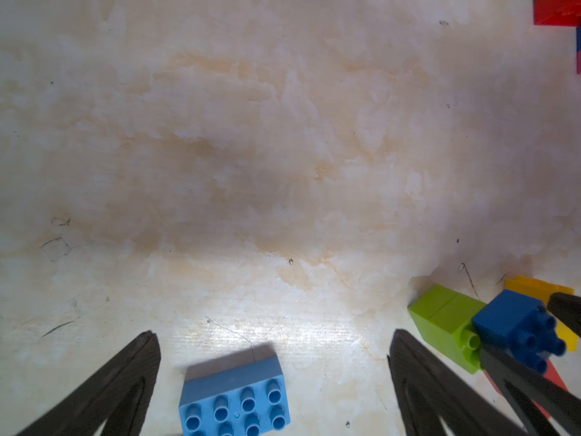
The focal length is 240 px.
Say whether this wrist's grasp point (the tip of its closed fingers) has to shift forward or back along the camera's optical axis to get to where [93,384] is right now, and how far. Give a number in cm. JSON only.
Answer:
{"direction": "back", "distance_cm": 3.5}

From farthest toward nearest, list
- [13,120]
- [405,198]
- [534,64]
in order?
[534,64] → [405,198] → [13,120]

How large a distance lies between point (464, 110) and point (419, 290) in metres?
0.14

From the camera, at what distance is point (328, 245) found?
0.585ft

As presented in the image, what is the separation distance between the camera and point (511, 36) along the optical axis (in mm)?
211

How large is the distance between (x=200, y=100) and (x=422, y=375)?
166mm

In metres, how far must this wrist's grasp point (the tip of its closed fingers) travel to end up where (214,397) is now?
0.08

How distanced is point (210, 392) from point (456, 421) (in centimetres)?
13.0

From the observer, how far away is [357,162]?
18.0 centimetres

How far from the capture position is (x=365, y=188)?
7.22 inches

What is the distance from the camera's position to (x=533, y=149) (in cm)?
22.4

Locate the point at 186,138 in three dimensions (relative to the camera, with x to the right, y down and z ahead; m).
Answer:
(-0.066, -0.047, 0.147)

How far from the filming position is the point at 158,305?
14.9cm

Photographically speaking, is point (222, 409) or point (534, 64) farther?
point (534, 64)

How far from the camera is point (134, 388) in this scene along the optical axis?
78 mm

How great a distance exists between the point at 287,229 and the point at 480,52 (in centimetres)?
20.5

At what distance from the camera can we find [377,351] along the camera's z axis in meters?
0.20

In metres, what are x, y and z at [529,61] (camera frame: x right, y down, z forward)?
(0.200, -0.124, 0.217)

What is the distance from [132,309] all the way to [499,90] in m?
0.32

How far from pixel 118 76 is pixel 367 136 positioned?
0.546 ft

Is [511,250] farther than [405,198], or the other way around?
[511,250]

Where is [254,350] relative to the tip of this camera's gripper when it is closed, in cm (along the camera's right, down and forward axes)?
(-1.7, 3.8, 7.2)

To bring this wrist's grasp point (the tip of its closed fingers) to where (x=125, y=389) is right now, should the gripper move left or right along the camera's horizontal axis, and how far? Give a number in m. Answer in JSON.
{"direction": "left", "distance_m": 0.042}

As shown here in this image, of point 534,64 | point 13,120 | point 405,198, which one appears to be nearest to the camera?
point 13,120

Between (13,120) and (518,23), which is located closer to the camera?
(13,120)

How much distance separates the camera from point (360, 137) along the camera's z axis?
180 millimetres

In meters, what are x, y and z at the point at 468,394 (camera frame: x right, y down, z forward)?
(0.048, 0.045, 0.072)
